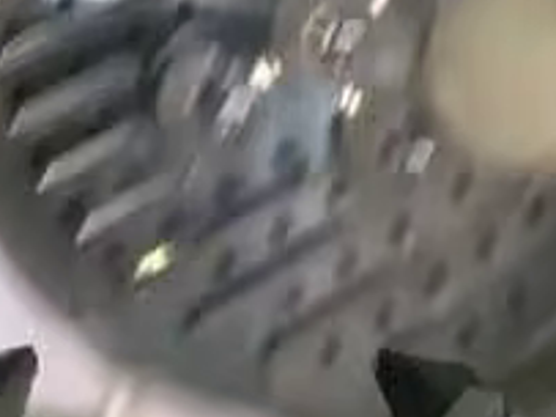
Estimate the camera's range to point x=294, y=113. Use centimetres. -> 35.0
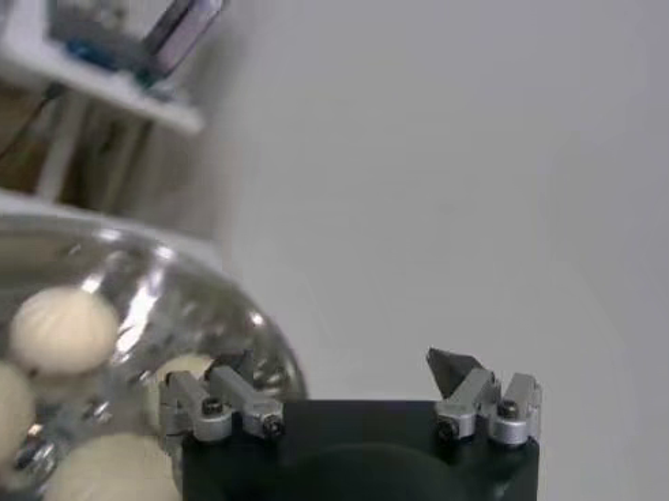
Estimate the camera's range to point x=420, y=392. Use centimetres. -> 51.6
